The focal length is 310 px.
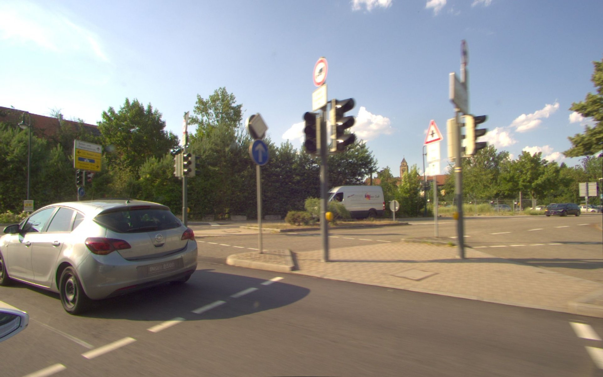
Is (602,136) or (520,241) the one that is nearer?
(520,241)

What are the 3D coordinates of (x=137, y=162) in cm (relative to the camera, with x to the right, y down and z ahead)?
(-1947, -365, 3659)

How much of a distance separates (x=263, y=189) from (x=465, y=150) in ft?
60.5

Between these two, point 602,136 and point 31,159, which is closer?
point 602,136

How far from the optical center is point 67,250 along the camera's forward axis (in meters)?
4.12

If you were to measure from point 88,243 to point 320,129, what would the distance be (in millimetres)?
5133

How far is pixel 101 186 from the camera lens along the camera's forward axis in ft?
73.0

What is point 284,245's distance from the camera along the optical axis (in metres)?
9.77

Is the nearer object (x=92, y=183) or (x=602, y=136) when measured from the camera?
(x=602, y=136)

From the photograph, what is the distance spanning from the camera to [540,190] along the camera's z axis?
45.0m

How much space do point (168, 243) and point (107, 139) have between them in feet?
128

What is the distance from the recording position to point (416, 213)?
2998cm

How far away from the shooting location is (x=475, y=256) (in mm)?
7802

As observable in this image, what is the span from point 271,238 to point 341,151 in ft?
19.3

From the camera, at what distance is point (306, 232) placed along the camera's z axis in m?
13.5

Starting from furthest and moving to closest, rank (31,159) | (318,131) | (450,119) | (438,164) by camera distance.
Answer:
1. (31,159)
2. (438,164)
3. (450,119)
4. (318,131)

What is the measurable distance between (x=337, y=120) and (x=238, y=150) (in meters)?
18.0

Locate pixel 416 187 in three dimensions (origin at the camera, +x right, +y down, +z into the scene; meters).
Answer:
(11.15, -0.64, 29.88)

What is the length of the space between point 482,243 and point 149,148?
42142mm

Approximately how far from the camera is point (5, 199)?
2296 cm

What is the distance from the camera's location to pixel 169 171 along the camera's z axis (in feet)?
74.6

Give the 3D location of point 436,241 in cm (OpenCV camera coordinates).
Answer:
(420, 141, 964)

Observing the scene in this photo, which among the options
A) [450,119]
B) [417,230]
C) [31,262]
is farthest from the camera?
[417,230]
